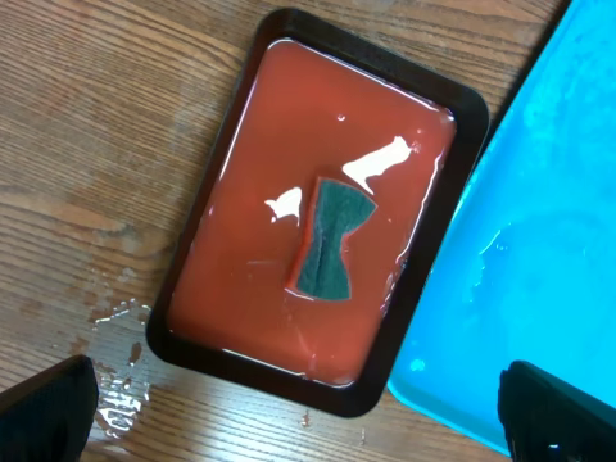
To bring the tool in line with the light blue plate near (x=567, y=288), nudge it right.
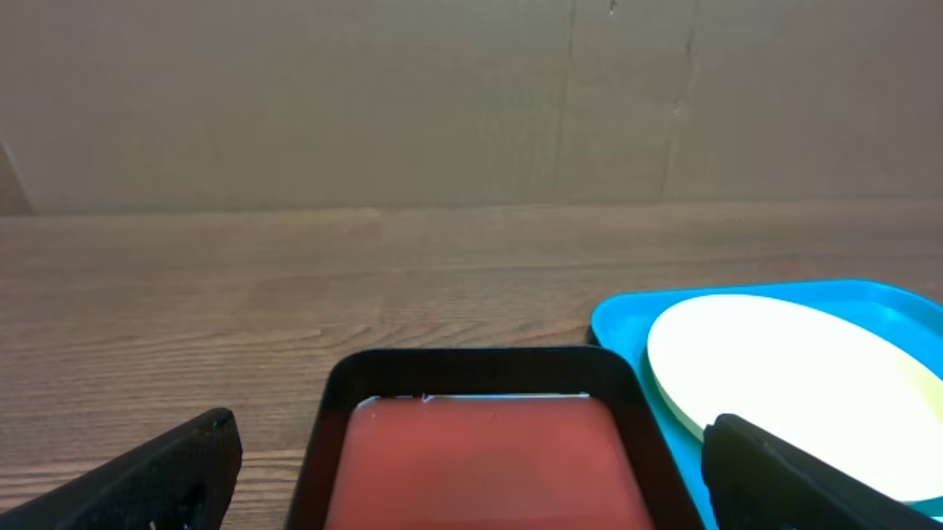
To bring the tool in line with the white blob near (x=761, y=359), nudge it right.
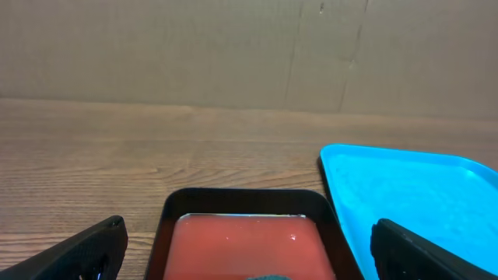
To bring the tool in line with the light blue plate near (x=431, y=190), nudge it right.
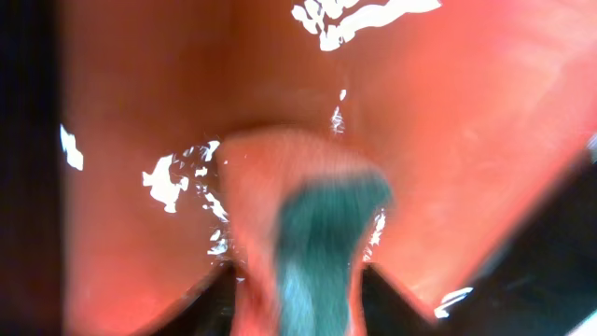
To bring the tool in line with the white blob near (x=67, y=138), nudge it left.
